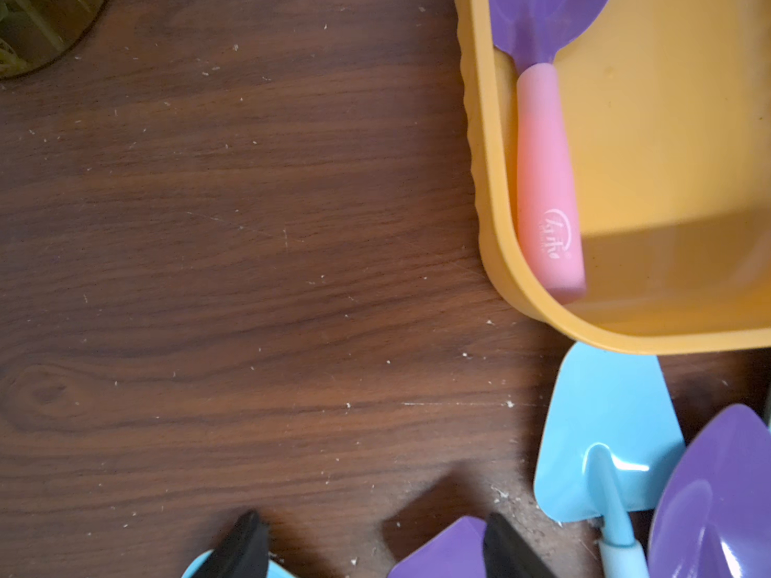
Suppose someone pokes the glossy purple shovel located at [544, 12] so it slides right in the picture; does it go away from the centre or toward the centre of the frame?
Answer: away from the centre
Gripper's leading side when heading for the glossy purple shovel located at [544, 12], camera view: right or left?
Answer: right
